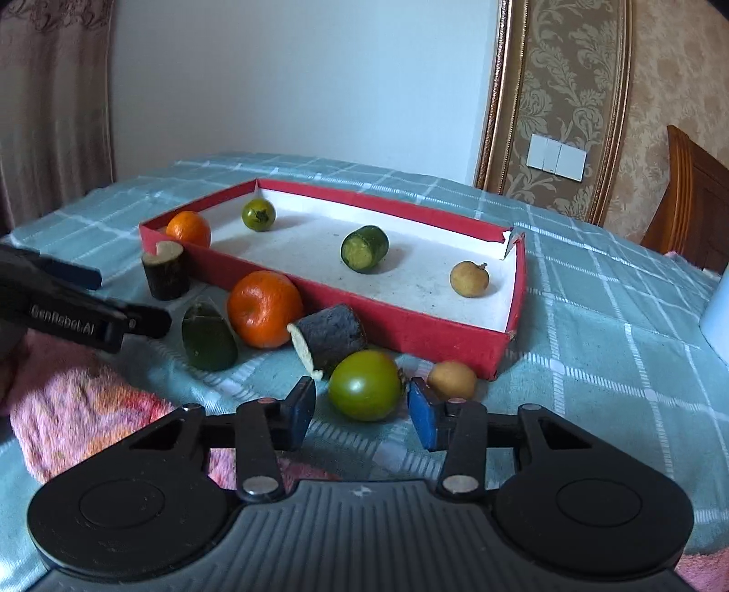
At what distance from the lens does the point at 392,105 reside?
30.89 inches

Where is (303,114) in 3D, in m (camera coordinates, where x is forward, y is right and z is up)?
(0.826, -0.162, 0.519)

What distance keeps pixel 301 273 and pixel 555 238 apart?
36.7 cm

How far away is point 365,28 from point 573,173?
0.66 m

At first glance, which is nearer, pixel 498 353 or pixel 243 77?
pixel 498 353

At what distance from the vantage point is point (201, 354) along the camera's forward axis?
0.544ft

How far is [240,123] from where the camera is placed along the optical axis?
85.3 centimetres

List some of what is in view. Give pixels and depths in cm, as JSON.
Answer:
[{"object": "sugarcane stump", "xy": [166, 270], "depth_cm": 21.2}, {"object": "pink towel", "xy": [82, 401], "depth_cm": 11.4}, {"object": "green tomato", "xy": [365, 385], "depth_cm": 13.1}, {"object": "red box", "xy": [401, 326], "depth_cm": 18.6}, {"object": "longan", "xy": [452, 380], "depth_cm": 15.8}]

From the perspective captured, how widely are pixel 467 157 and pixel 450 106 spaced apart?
14.8cm

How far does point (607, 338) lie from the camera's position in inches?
9.20

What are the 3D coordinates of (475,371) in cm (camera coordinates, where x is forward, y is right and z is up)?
(18.5, 6.5, -3.9)

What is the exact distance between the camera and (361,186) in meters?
0.51

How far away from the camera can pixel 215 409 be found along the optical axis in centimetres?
15.1

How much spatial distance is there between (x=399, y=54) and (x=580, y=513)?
950 millimetres

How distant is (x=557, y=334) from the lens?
9.18 inches

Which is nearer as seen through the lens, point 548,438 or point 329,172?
point 548,438

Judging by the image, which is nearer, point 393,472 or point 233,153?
point 393,472

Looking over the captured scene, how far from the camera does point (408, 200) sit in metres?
0.47
